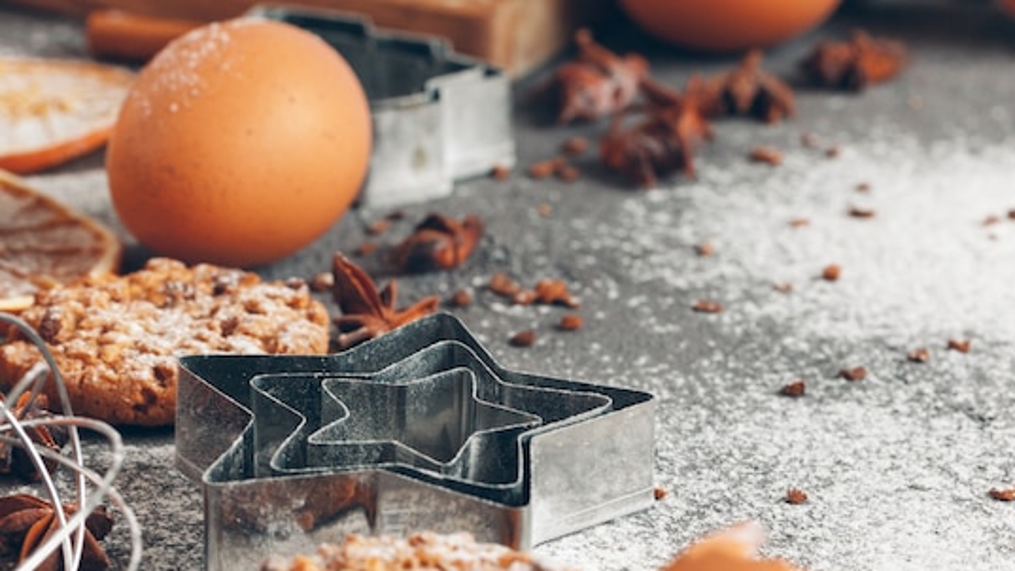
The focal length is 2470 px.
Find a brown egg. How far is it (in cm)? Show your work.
Pixel: (239, 144)
Edges: (120, 214), (356, 76)
Size in the image = sqrt((356 - 120)**2 + (214 - 76)**2) = 273 px
True size ~ 5.1 cm
Distance = focal length * true size / size in the image = 2470 * 5.1 / 273 = 46.1 cm
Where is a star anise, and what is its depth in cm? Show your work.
Pixel: (660, 137)
Edges: (613, 169), (707, 103)
Size in the image = sqrt((707 - 613)**2 + (169 - 103)**2) = 115 px
True size ~ 2.6 cm
Distance = focal length * true size / size in the image = 2470 * 2.6 / 115 = 55.8 cm
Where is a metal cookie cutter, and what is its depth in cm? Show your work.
Pixel: (399, 447)
Edges: (176, 450), (653, 443)
Size in the image = sqrt((653 - 176)**2 + (450 - 443)**2) = 477 px
True size ~ 7.8 cm
Distance = focal length * true size / size in the image = 2470 * 7.8 / 477 = 40.4 cm
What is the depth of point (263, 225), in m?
0.470
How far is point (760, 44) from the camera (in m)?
0.624
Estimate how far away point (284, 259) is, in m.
0.493
